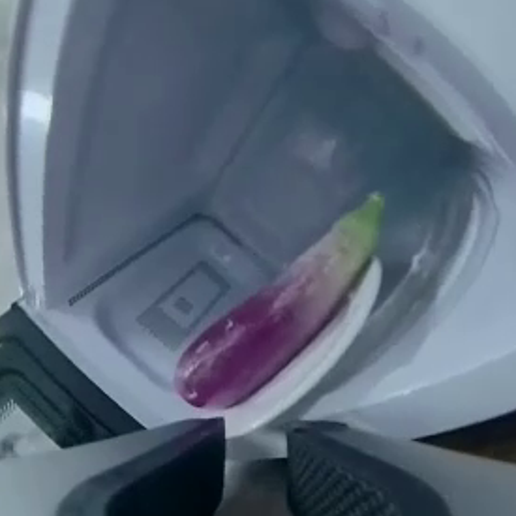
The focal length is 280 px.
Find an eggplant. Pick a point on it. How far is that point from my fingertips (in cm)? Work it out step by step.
Where the fingertips would meet: at (238, 413), depth ≈ 10.7 cm
Eggplant: at (246, 346), depth ≈ 14.6 cm
Ahead = object depth - fingertip depth = 14.6 - 10.7 = 3.9 cm
Right of the fingertips ≈ 0.2 cm
Down from the fingertips ≈ -1.8 cm
Total distance = sqrt(ahead^2 + right^2 + down^2) = sqrt(3.9^2 + 0.2^2 + (-1.8)^2) = 4.3 cm
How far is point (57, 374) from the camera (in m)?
0.202
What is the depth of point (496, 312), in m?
0.082
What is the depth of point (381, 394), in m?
0.109
